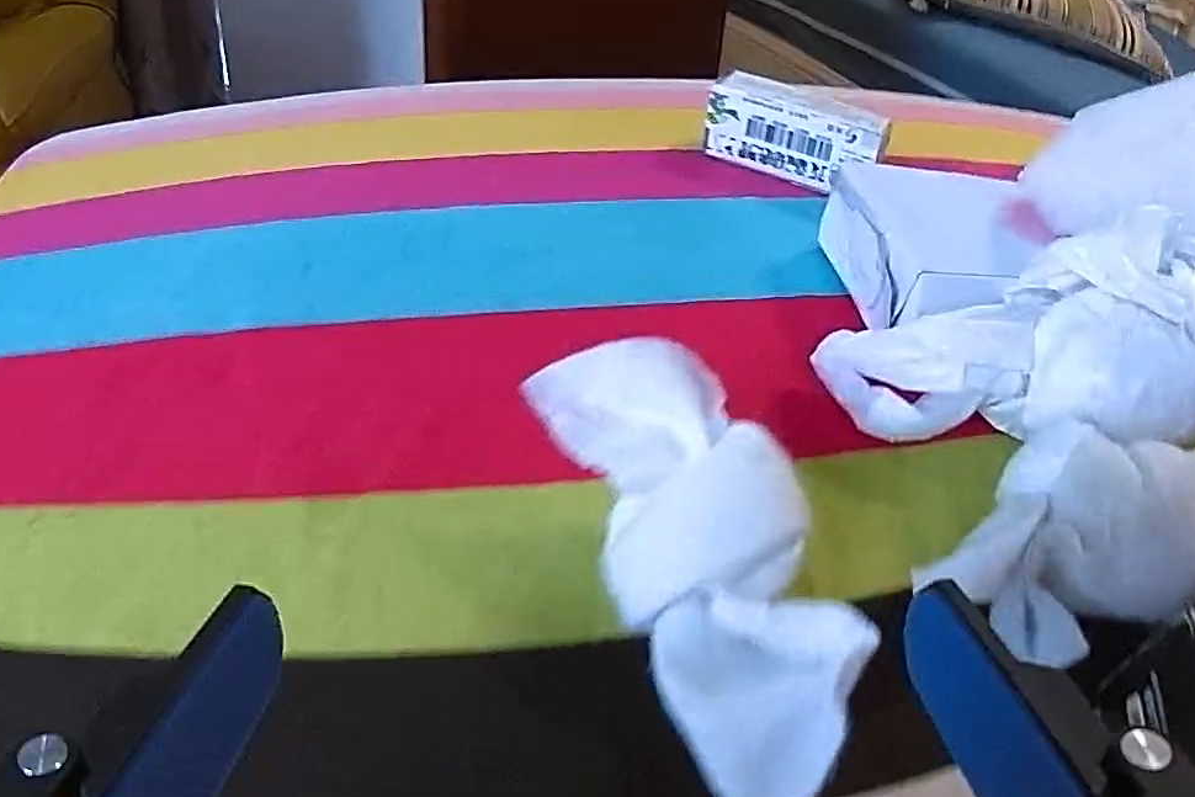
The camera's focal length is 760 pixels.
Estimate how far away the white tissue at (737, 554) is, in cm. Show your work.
Actual size ≈ 4.1 cm
Edges: (620, 614), (808, 519)
Size in the image = √((808 − 620)² + (614 − 519)²) = 211 px
Distance from the camera = focal length × actual size ÷ size in the image = 760 × 4.1 ÷ 211 = 14.8 cm
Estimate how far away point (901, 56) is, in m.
1.153
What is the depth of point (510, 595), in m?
0.160
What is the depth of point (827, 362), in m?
0.202
